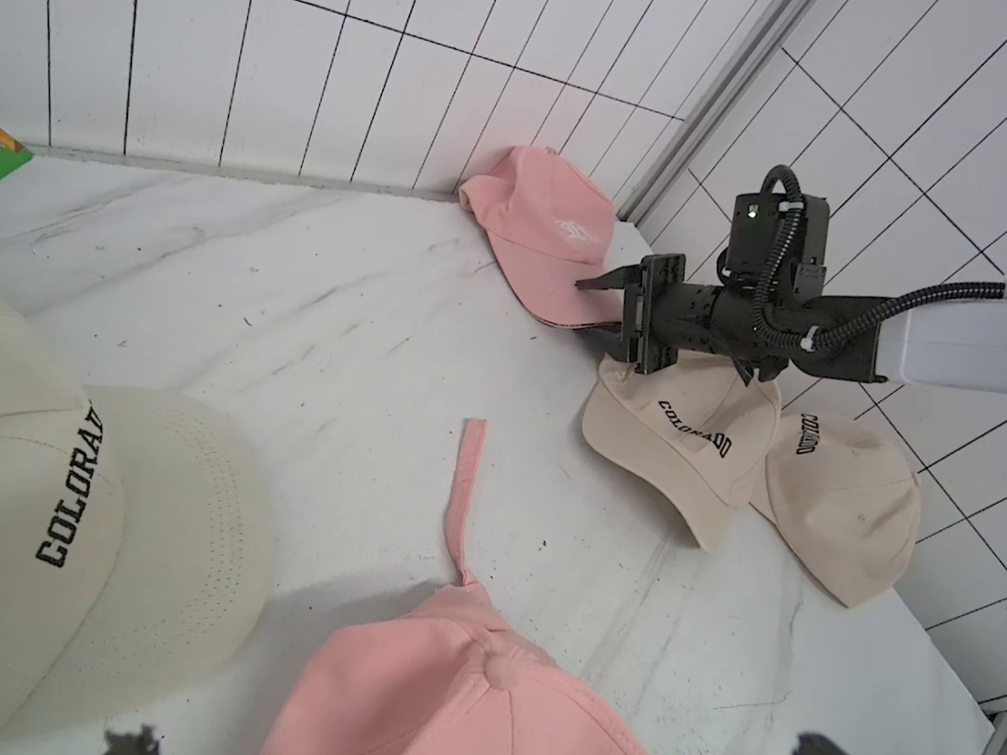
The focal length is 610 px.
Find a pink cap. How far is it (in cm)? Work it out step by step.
Position in the image: (546, 207)
Endpoints: (505, 151), (606, 322)
Span in pixels = sqrt((606 - 505)^2 + (322 - 151)^2) = 199 px
Physical span: about 21.6 cm
Depth = focal length * physical span / span in pixels = 610 * 21.6 / 199 = 66.2 cm
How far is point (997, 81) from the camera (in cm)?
58.6
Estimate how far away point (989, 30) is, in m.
0.588
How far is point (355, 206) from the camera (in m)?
0.586
